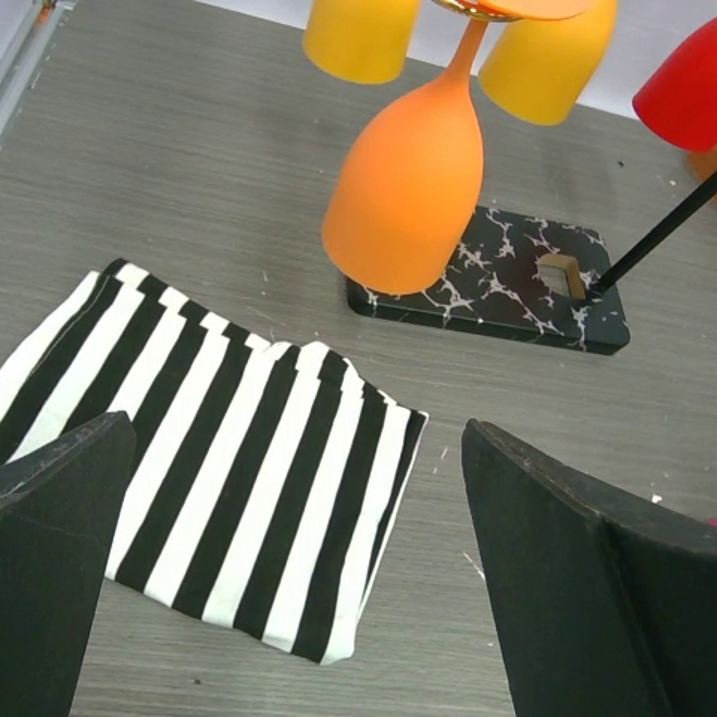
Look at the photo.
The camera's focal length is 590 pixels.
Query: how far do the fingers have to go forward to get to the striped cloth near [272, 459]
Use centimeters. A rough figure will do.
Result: 12
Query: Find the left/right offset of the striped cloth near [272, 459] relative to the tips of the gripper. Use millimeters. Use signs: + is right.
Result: -21
